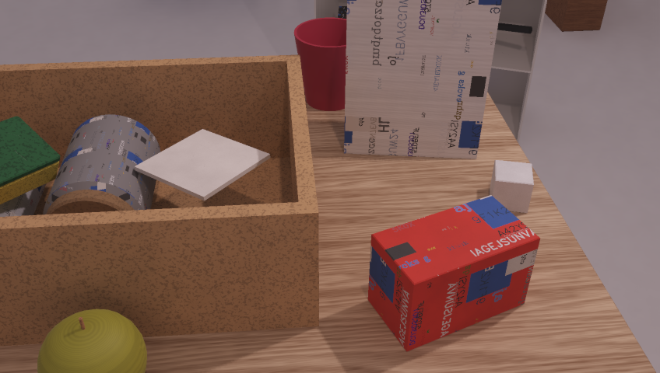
Prompt: What's the z-distance of the tile at (202, 164) from the camera? No need to be exact. Spell it out.
Response: six hundred thirteen millimetres

Prompt: Give me the range from the camera to the cup at (323, 61). No need to be exact. Spell it out.
Response: seven hundred ninety-six millimetres

Prompt: Please report the distance between the lens and the box at (450, 270). No need to be exact. Spell it out.
Response: five hundred eleven millimetres

